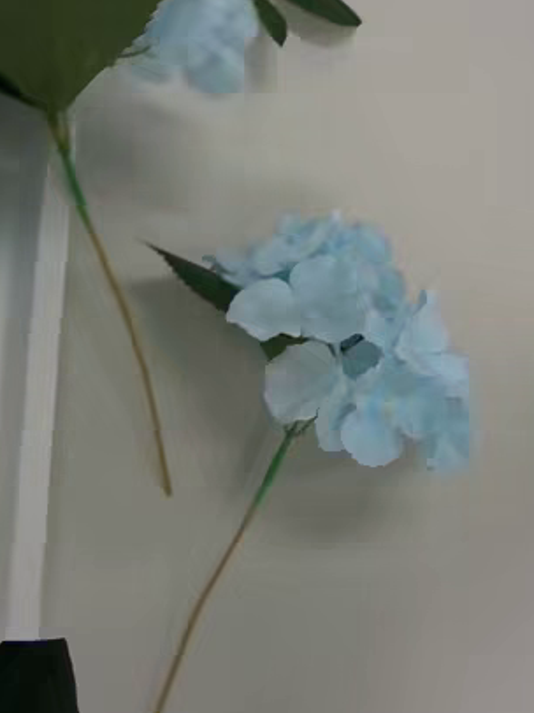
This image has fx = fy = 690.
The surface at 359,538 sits 42.8 centimeters from the camera.
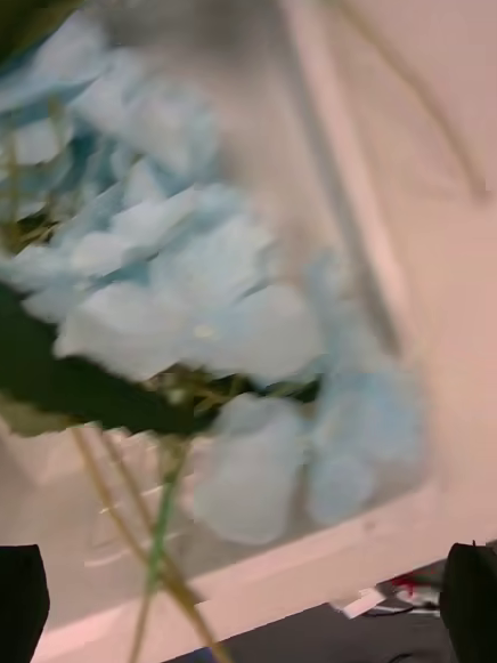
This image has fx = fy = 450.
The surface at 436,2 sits 22.5 centimeters from the camera.
